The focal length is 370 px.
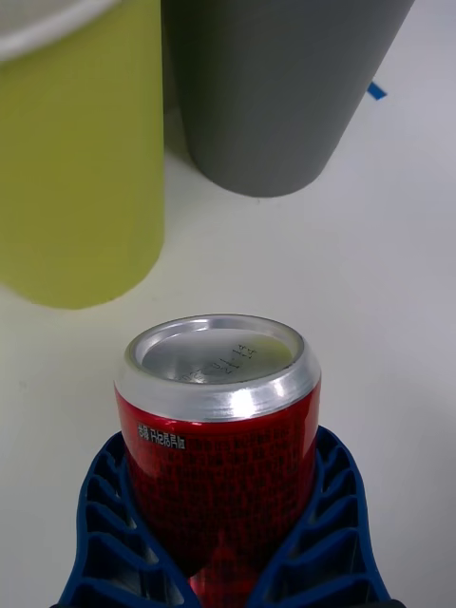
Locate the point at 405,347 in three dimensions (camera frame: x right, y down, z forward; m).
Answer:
(0.150, 0.035, 0.312)

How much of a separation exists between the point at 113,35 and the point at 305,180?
26.2 centimetres

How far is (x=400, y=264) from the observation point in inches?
13.61

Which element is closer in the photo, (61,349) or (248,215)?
(61,349)

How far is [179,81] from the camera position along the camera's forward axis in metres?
0.31

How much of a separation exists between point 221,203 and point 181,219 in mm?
43

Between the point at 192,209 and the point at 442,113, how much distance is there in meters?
0.32

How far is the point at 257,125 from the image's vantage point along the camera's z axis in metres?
0.29

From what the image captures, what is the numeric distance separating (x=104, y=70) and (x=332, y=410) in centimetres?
26.2

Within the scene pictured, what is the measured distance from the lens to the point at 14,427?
0.919 ft

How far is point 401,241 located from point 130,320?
10.35 inches

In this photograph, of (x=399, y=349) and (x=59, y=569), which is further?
(x=399, y=349)

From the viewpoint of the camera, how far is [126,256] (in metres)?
0.28

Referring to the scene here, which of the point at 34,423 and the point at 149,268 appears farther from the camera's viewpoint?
the point at 149,268

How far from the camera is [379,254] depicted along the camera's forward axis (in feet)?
1.15

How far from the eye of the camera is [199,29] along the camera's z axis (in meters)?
0.24

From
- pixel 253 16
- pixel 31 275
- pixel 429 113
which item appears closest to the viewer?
pixel 253 16

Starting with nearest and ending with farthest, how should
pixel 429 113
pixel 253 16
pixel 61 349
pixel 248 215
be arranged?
pixel 253 16 < pixel 61 349 < pixel 248 215 < pixel 429 113

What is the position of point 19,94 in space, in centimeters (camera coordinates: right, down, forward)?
(-7.1, -7.3, 12.7)

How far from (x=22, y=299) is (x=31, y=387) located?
7.8 centimetres

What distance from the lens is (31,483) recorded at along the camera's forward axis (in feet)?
0.87

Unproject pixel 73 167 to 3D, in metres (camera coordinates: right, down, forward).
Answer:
(-0.071, -0.064, 0.172)

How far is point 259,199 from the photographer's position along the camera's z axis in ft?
1.22
